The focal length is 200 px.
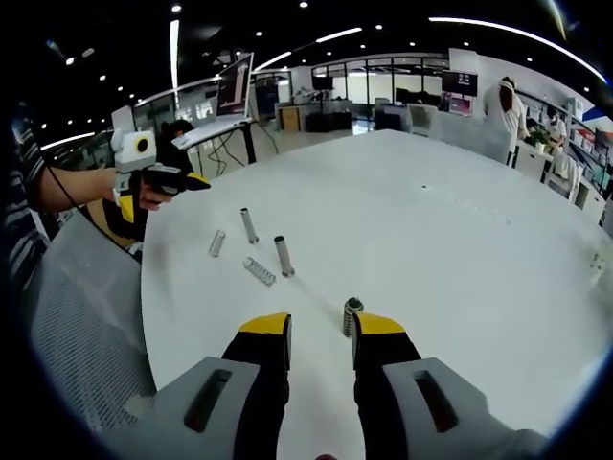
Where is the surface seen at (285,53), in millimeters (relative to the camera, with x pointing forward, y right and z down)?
(4168, -827, -4930)

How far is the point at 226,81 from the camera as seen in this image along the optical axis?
62.0 cm

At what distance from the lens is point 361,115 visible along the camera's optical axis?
4692 mm

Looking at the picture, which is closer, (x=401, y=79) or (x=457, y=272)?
(x=457, y=272)

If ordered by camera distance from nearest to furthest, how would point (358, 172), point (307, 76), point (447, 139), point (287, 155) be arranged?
point (358, 172) → point (287, 155) → point (447, 139) → point (307, 76)

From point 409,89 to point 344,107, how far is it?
70.20 inches

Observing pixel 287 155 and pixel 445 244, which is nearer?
pixel 445 244

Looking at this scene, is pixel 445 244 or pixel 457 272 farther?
pixel 445 244

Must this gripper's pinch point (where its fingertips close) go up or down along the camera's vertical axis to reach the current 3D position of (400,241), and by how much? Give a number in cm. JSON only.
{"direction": "up", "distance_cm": 3.9}

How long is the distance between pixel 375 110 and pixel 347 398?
16.686ft

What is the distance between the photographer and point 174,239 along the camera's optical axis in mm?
336

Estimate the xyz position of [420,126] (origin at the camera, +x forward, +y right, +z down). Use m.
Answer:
(2.041, 1.307, -1.226)

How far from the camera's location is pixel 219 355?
6.35 inches

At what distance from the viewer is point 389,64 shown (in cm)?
364.5

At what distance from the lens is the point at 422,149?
0.694m

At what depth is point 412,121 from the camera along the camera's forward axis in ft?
7.172

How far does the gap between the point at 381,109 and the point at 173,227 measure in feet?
15.881

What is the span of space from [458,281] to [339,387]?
0.625 feet

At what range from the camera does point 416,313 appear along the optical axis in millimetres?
184

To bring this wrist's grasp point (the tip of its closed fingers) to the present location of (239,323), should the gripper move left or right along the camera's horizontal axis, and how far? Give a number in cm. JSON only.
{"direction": "left", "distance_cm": 8.7}

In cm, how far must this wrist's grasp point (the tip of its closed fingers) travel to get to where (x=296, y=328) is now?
8.0

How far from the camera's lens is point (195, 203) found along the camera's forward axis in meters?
0.453

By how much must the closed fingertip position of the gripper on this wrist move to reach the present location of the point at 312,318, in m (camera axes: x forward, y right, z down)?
(0.071, -0.006, 0.035)

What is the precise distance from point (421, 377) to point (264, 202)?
404 mm

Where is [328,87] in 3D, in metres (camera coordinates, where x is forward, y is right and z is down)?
(4.175, 0.324, -3.430)

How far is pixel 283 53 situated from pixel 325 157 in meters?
5.942

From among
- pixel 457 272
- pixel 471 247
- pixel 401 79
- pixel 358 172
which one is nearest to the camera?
pixel 457 272
